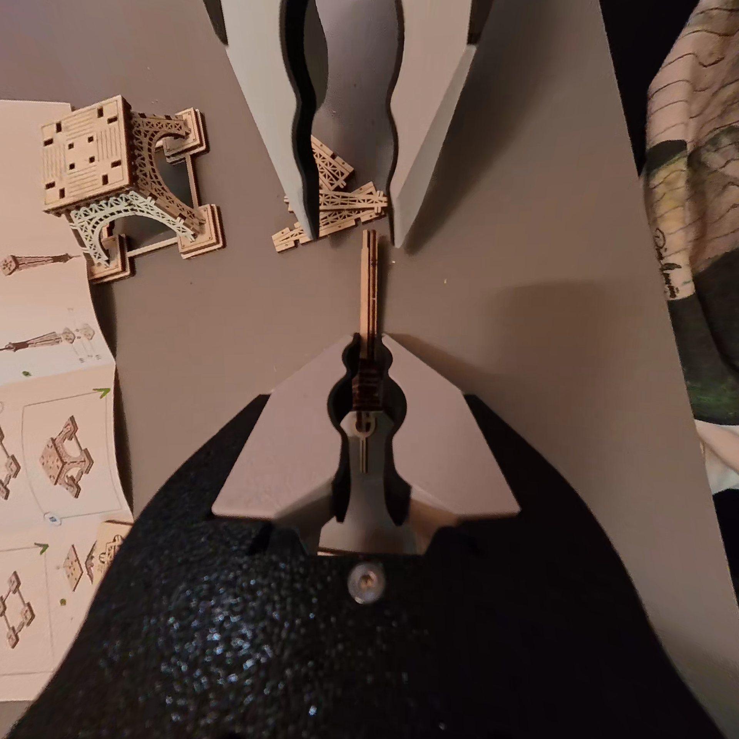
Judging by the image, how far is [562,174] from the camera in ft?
0.475

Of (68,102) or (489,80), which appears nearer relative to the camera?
(489,80)

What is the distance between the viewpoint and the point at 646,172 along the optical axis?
17.4 cm

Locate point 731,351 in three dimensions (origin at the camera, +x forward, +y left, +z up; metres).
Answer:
(0.166, -0.193, 0.010)

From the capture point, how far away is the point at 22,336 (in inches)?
6.65

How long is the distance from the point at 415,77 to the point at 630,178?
0.371ft

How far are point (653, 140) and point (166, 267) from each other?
0.281 meters

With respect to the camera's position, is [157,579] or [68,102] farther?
[68,102]

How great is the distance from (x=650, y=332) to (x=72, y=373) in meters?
0.297

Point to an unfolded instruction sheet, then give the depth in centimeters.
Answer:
[52, 360], 17.5 centimeters

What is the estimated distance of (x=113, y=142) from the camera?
0.144 metres

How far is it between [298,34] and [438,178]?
0.080 meters

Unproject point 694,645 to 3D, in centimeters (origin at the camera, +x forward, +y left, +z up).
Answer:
(12.3, -12.9, -11.0)

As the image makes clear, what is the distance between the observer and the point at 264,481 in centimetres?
7.0

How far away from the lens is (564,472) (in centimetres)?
13.6

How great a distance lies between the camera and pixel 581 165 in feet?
0.471

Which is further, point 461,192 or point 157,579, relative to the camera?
point 461,192

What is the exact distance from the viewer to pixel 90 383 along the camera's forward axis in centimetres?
17.6
